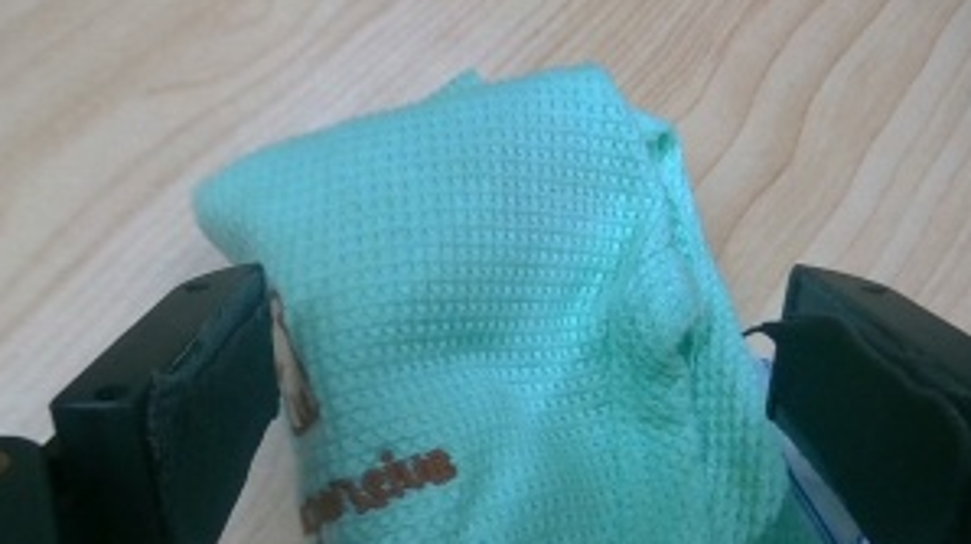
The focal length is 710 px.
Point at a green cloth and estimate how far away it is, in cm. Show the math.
Location: (522, 402)
Edge pixels: (300, 521), (746, 348)
Apparent span = √((746 - 300)² + (521 - 348)²) = 478 px
Actual span ≈ 8.0 cm
Distance from the camera = focal length × actual span / apparent span = 710 × 8.0 / 478 = 11.9 cm
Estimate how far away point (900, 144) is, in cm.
18.0
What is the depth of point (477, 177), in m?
0.122
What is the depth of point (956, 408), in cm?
7.0
